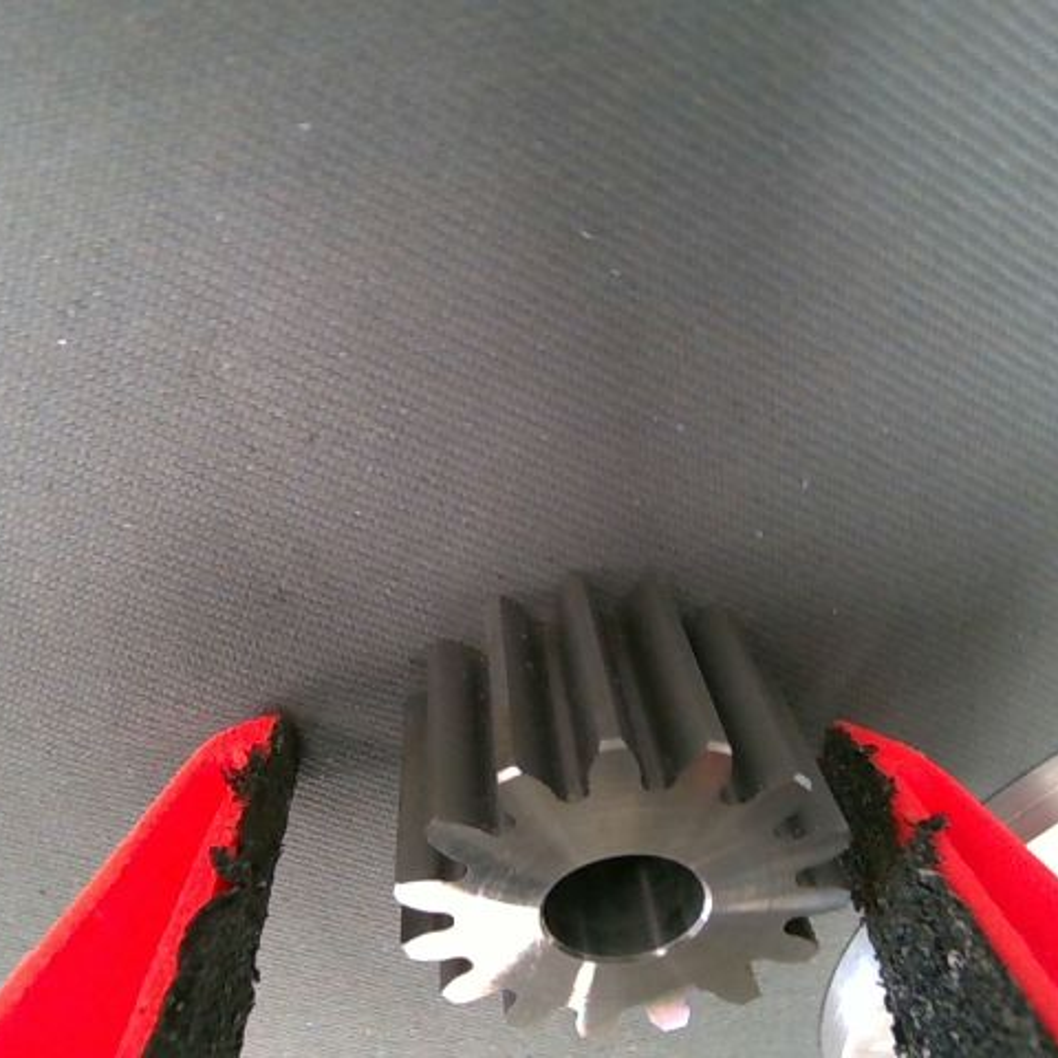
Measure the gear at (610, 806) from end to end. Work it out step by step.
True size ≈ 3.9 cm
Edge pixels: (402, 806), (836, 806)
Size in pixels = 836 − 402 = 434 px
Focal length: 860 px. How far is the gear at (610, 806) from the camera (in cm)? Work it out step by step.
Depth = focal length × true size / size in pixels = 860 × 3.9 / 434 = 7.7 cm
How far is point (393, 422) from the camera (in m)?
0.08
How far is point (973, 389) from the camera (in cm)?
7.8
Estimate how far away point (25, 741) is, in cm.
9.5
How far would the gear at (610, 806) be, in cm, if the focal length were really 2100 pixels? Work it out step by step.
Depth = focal length × true size / size in pixels = 2100 × 3.9 / 434 = 18.9 cm
